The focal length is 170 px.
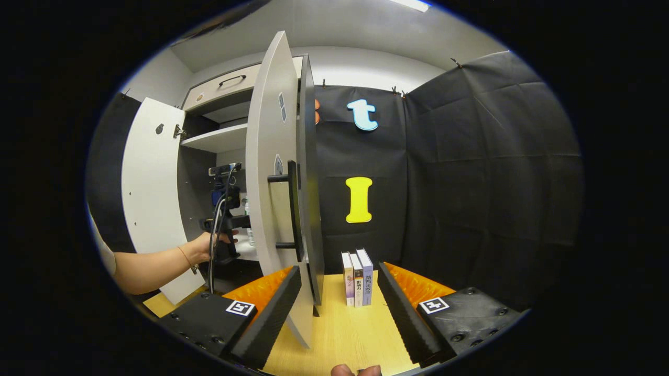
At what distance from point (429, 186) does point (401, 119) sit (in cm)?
58.5

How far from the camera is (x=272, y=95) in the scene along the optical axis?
20.3 centimetres

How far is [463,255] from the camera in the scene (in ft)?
2.010

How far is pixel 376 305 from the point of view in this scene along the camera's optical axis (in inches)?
20.08

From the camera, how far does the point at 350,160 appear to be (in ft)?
3.300

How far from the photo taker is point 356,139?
101.4cm

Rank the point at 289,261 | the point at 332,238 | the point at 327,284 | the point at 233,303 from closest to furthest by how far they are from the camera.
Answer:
the point at 233,303 < the point at 289,261 < the point at 327,284 < the point at 332,238

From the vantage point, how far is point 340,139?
999 mm

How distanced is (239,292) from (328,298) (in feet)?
2.227

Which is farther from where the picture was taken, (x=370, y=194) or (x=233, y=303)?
(x=370, y=194)

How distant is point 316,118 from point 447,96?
0.834m

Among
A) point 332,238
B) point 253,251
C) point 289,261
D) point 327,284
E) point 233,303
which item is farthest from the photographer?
point 332,238

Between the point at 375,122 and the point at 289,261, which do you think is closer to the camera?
the point at 289,261

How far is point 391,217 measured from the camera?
41.23 inches

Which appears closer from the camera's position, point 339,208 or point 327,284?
point 327,284

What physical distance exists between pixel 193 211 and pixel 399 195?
1152mm

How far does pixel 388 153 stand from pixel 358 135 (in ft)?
0.779

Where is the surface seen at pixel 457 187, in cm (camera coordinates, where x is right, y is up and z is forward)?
(63.0, 0.6, 69.8)

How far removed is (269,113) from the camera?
0.658 ft

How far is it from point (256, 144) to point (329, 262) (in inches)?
39.80

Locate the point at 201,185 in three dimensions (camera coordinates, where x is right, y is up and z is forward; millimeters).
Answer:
(-595, 19, 582)

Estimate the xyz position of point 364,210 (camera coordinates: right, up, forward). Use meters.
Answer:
(0.188, -0.160, 1.018)

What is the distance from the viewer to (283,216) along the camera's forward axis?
265mm
